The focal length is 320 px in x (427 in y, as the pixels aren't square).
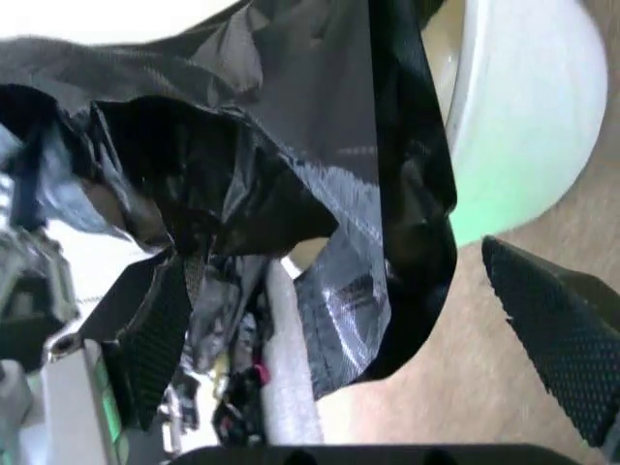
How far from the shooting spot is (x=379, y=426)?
22.52 inches

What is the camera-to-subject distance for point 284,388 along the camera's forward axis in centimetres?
89.0

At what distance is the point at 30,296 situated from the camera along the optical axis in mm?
225

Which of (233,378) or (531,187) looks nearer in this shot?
(531,187)

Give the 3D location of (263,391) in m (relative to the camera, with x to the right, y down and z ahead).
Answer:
(-0.138, 0.377, 1.011)

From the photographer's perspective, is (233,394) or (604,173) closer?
(604,173)

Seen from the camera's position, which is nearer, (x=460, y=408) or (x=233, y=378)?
(x=460, y=408)

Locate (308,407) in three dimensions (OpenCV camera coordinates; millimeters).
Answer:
(3, 320, 782)

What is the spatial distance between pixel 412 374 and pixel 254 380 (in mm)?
593

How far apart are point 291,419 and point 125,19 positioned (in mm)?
783

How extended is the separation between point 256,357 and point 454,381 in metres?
0.669

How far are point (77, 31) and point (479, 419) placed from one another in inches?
31.16

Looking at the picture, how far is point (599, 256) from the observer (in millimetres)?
306

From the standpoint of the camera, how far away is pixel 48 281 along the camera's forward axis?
9.19 inches

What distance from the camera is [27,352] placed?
0.220m

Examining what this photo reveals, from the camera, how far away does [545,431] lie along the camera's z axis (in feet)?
1.143

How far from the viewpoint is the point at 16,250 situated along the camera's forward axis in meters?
0.217

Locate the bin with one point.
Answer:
(524,117)
